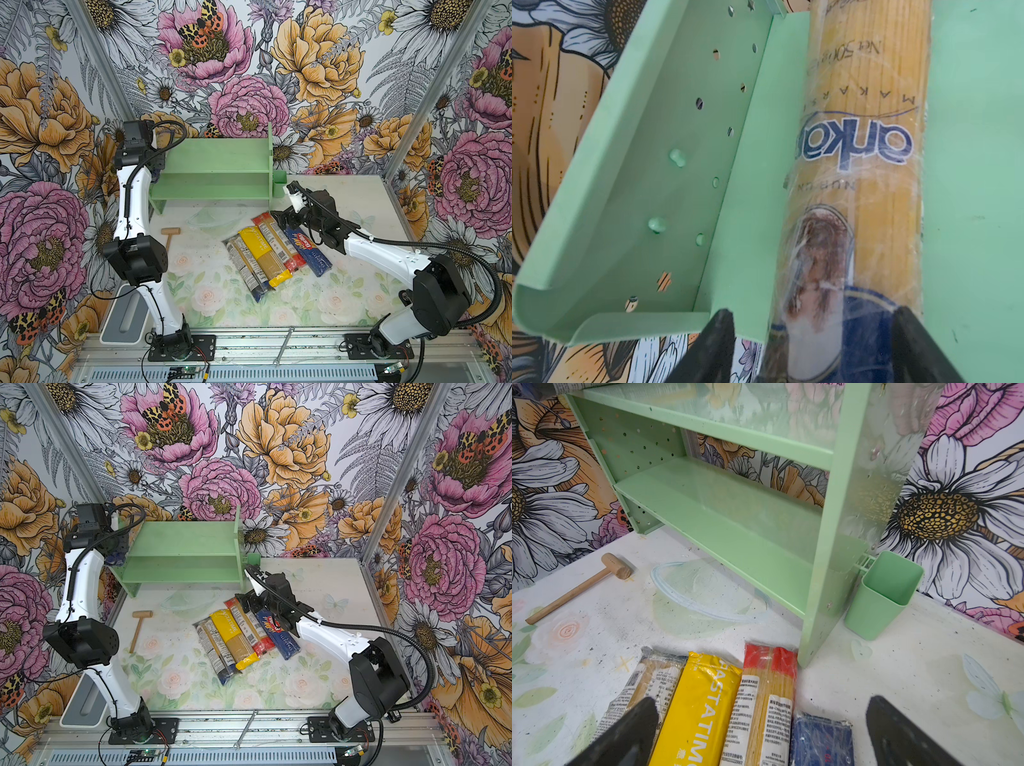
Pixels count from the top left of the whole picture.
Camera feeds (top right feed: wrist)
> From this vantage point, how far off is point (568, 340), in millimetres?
112 mm.
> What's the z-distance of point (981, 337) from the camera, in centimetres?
11.7 cm.
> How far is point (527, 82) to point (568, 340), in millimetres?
146 mm.
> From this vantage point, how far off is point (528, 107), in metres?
0.191 m.
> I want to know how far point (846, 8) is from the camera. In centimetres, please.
15.1 cm.
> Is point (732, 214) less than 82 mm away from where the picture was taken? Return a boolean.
False
